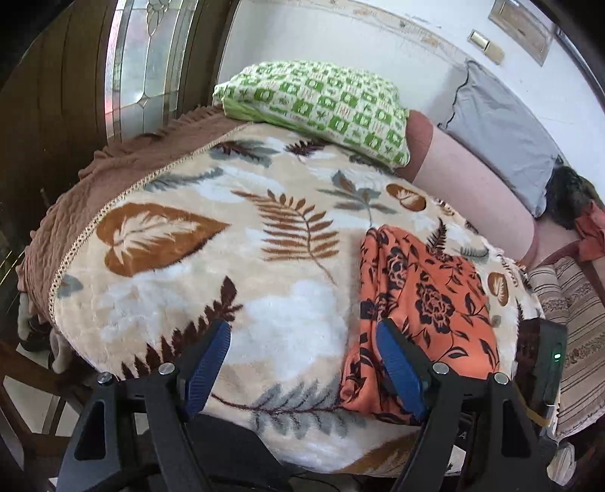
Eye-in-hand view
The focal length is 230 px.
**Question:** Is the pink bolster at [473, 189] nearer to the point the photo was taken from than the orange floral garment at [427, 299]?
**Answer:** no

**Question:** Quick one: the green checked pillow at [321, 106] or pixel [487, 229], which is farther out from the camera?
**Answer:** pixel [487, 229]

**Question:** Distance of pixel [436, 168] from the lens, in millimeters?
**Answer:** around 622 millimeters

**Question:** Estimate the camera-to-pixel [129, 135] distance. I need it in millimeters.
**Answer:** around 576 millimeters

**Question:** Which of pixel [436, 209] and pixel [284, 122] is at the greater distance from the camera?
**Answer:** pixel [436, 209]

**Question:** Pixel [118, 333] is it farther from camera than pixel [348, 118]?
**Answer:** no

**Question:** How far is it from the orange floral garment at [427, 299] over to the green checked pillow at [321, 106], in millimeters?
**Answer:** around 472 millimeters

